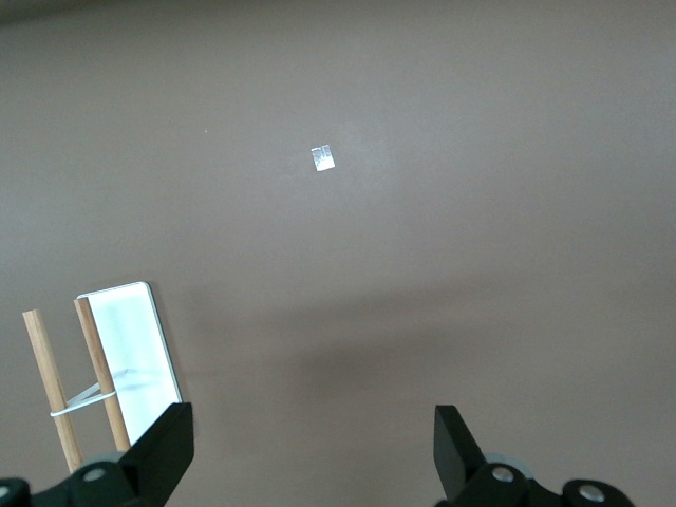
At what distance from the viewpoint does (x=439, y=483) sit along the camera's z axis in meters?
0.587

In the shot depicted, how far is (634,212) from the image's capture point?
1.755 feet

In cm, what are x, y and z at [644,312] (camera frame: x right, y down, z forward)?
(41.1, 7.3, 54.9)

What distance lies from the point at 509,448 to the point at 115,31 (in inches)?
30.85

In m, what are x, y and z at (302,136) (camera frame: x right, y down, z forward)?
(-0.051, -0.160, 0.541)

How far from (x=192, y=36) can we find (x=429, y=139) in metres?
0.338

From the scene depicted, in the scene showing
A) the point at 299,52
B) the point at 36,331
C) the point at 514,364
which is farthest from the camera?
the point at 514,364

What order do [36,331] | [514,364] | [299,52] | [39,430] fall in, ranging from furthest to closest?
[39,430], [514,364], [299,52], [36,331]

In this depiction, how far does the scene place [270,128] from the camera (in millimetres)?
541

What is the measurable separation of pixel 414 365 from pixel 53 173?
56.5 cm

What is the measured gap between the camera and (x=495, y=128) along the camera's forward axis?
530mm

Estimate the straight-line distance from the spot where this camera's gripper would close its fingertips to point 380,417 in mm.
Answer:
451

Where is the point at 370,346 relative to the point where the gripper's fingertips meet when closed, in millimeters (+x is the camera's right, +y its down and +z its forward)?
(50, 61, 404)

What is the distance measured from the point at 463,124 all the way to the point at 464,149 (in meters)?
0.032

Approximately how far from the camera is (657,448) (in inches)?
22.39

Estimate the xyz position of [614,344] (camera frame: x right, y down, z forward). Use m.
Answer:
(0.374, 0.119, 0.555)

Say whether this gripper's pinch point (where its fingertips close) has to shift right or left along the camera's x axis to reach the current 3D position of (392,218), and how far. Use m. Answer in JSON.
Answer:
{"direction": "right", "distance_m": 0.079}

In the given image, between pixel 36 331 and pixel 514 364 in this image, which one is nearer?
pixel 36 331

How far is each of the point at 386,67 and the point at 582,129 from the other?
0.267 meters

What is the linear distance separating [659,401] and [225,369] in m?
0.606

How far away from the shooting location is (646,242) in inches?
21.21

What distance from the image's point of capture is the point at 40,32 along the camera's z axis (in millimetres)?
538

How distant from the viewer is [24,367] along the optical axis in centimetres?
59.1

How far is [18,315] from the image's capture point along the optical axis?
583mm

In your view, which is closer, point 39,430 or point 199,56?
point 199,56

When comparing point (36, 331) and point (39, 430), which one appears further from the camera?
point (39, 430)

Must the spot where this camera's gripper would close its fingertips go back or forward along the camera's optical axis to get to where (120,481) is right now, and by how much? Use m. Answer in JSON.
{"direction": "back", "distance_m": 0.063}
